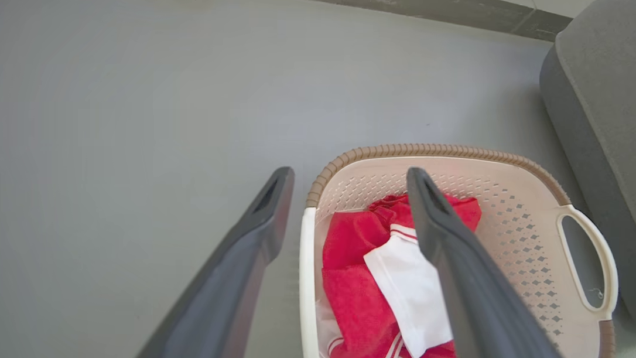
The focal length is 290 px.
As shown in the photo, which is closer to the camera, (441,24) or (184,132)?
(184,132)

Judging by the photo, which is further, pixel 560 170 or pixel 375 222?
pixel 560 170

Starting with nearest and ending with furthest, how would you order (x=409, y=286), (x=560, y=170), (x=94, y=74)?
(x=409, y=286) < (x=94, y=74) < (x=560, y=170)

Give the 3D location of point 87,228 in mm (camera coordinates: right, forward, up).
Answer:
(-235, 302, -50)

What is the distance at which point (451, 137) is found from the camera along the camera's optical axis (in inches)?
17.90

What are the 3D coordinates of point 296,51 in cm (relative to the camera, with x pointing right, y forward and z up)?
(-3.5, 43.8, 20.1)

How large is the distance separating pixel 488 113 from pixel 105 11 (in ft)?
2.06

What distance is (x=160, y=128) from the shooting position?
352 millimetres

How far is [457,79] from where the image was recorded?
0.51m

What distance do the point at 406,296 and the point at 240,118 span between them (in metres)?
0.29

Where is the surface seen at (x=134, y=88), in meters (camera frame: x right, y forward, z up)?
(-0.229, 0.360, 0.113)

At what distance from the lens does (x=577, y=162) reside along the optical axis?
401 mm

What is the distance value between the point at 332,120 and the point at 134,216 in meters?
0.27

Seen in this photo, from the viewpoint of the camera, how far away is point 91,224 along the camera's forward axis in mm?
304

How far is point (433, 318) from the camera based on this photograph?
28.0cm

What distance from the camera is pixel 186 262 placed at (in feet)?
1.03

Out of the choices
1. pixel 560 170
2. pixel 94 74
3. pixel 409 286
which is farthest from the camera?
pixel 560 170

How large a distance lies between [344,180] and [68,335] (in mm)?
291

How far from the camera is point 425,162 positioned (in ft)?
0.89

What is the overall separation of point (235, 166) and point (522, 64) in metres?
0.64

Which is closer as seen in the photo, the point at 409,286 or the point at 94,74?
the point at 409,286

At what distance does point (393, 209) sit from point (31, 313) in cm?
36.4

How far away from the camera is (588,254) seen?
0.41 m
